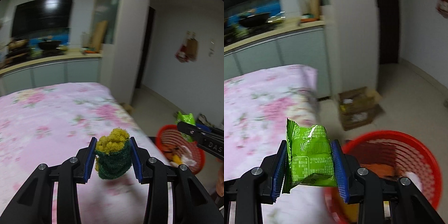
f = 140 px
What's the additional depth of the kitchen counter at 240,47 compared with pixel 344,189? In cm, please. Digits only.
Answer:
78.4
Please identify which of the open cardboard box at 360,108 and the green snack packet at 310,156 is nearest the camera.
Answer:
green snack packet
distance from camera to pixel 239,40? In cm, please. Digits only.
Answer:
87.8
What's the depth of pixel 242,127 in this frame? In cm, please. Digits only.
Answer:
26.8
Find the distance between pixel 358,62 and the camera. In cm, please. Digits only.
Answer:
99.0
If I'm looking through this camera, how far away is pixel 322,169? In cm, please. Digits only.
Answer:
9.0
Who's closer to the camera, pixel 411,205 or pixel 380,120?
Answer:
pixel 411,205
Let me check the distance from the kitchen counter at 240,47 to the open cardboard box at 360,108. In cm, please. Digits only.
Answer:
103.9
